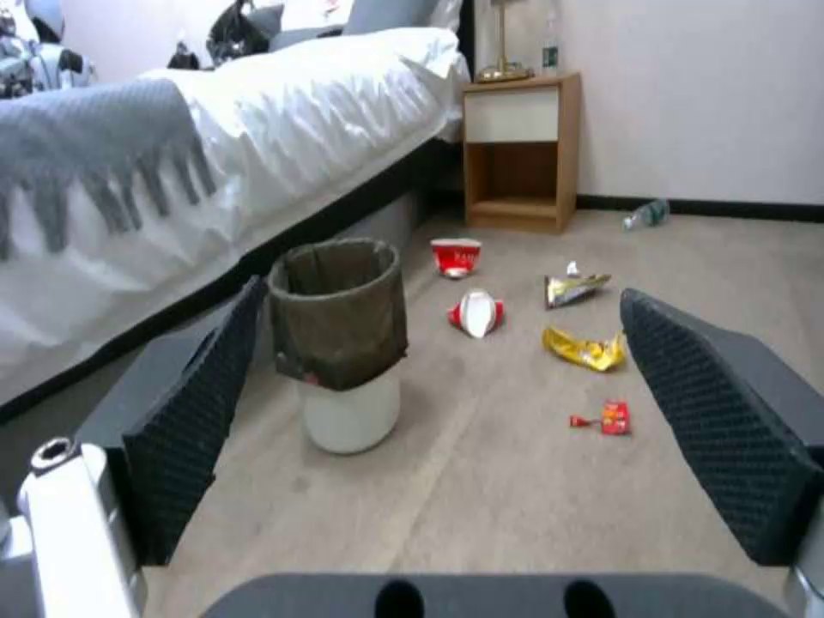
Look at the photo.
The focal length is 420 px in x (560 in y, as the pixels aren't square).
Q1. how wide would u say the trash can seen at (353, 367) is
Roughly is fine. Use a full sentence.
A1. The true width of the trash can seen at (353, 367) is 10in.

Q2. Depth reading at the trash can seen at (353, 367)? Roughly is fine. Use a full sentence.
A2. The image puts the trash can seen at (353, 367) at a depth of 28in.

